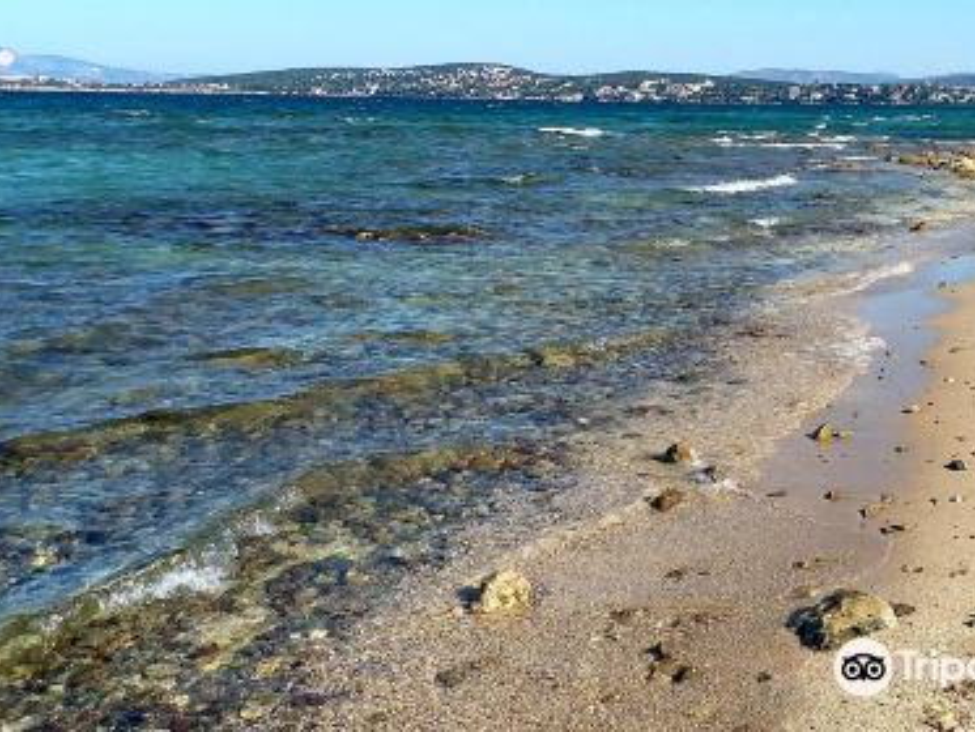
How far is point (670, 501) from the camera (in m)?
11.266
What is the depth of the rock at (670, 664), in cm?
800.0
